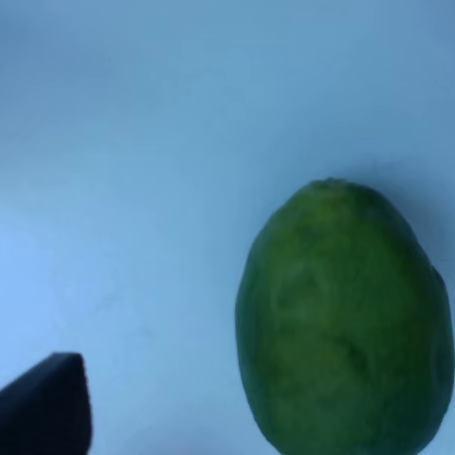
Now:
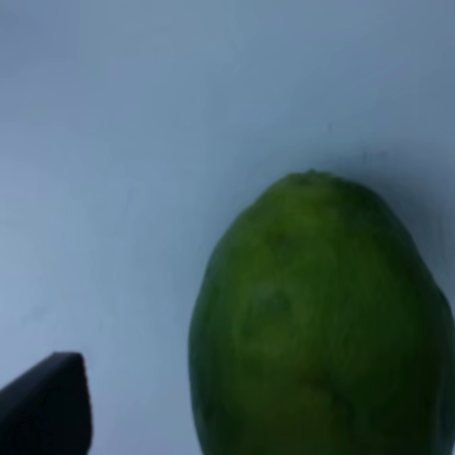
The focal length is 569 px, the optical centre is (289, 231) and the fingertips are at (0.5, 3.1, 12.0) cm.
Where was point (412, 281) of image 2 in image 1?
[409, 257]
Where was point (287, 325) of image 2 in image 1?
[312, 294]
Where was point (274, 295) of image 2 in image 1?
[302, 272]
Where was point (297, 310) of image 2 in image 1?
[320, 283]
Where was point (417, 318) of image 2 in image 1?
[412, 285]
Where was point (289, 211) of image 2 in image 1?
[312, 209]
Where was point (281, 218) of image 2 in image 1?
[306, 214]
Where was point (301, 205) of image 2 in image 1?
[322, 204]
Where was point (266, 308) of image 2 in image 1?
[296, 282]
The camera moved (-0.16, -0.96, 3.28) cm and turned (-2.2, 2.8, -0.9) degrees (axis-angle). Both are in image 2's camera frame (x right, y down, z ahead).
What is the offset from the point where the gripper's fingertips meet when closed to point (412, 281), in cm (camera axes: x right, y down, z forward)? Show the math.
Same point in image 1: (409, 257)
Lens distortion: small
Corrected for the turn = (409, 257) rotated by (2.2, -2.8, 0.9) degrees = (380, 237)
Disparity in y = 237 - 281 = -44 px
Pixels from centre = 237 - 231 = 6 px
Depth = (focal length * move down - pixels from centre * move ahead) / disparity = (569 * (-0.96) - 6 * 3.28) / (-44) = (-546.24 - 19.68) / (-44) = -565.92 / (-44) = 12.9 cm
Right of the camera = (x - centre x) * depth / focal length = (412 - 289) * 12.9 / 569 = 2.8 cm
Down from the camera = (y - centre y) * depth / focal length = (281 - 231) * 12.9 / 569 = 1.1 cm
From the fingertips = (right, down, depth) - fingertips = (2.8, 1.1, 12.9) - (0.5, 3.1, 12.0) = (2.3, -2.0, 0.9) cm
Would closing now pinch that exact spot? no
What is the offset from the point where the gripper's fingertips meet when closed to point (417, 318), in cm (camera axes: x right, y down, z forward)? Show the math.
Same point in image 1: (412, 285)
Lens distortion: small
Corrected for the turn = (412, 285) rotated by (2.2, -2.8, 0.9) degrees = (382, 264)
Disparity in y = 264 - 318 = -54 px
Pixels from centre = 264 - 231 = 33 px
Depth = (focal length * move down - pixels from centre * move ahead) / disparity = (569 * (-0.96) - 33 * 3.28) / (-54) = (-546.24 - 108.24) / (-54) = -654.48 / (-54) = 12.1 cm
Right of the camera = (x - centre x) * depth / focal length = (417 - 289) * 12.1 / 569 = 2.7 cm
Down from the camera = (y - centre y) * depth / focal length = (318 - 231) * 12.1 / 569 = 1.9 cm
From the fingertips = (right, down, depth) - fingertips = (2.7, 1.9, 12.1) - (0.5, 3.1, 12.0) = (2.2, -1.2, 0.1) cm
Would closing now pinch that exact spot? maybe
